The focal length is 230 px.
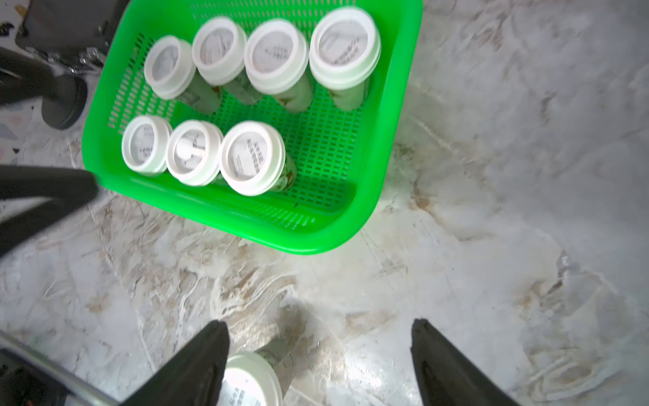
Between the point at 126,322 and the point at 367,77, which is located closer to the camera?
the point at 367,77

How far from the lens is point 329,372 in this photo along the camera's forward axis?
0.257 meters

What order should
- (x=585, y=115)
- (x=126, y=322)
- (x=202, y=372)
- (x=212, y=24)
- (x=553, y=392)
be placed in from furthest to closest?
(x=126, y=322) > (x=212, y=24) > (x=585, y=115) > (x=553, y=392) > (x=202, y=372)

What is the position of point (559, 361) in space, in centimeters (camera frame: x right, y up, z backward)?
(21.5, -13.4, -20.4)

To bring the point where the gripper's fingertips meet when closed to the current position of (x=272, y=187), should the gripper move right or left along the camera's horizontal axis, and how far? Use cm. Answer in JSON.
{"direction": "left", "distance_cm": 5.4}

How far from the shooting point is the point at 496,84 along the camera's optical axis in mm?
251

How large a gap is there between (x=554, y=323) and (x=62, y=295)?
2.298 ft

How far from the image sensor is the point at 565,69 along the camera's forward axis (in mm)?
235

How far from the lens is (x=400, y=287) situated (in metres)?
0.249

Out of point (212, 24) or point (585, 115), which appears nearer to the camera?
point (585, 115)

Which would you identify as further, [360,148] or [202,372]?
[360,148]

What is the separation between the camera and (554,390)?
20.2 cm

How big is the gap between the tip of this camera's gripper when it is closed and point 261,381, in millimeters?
151

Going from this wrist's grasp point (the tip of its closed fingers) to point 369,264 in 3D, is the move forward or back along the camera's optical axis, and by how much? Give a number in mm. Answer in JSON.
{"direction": "forward", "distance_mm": 166}

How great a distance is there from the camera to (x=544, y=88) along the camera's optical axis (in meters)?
0.238

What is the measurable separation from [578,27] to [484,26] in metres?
0.086

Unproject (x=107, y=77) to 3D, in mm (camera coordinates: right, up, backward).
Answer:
(-273, 149, -293)

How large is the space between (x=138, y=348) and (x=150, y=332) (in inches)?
1.19

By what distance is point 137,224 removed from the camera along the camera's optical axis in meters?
0.375

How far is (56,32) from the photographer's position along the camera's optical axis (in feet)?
1.392

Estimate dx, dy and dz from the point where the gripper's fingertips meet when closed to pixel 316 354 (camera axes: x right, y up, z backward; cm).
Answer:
(-0.4, -11.4, -16.8)

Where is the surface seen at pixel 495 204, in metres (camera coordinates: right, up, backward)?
(0.182, -0.003, -0.235)

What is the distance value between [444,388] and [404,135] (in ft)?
0.805

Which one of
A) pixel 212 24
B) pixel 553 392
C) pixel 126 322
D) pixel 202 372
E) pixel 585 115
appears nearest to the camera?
pixel 202 372

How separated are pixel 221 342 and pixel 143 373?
36.8 centimetres

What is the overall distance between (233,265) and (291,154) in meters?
0.162

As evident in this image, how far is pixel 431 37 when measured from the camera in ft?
0.917
